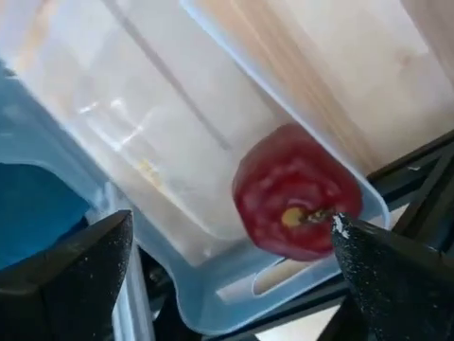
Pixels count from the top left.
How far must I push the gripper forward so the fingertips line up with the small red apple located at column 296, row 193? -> Looks like 28 millimetres.
